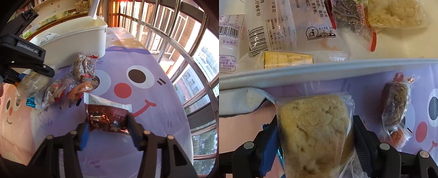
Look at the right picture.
Question: Which sits closer to the camera, the brown nut bar at (394,106) or the white bin at (293,74), in this frame?
Answer: the white bin

Question: How far does pixel (291,175) lie from the point of view of this shot?
Answer: about 8 centimetres

Question: If you measured from the camera, would pixel (324,70) or pixel (373,27) be closer?
Answer: pixel (324,70)

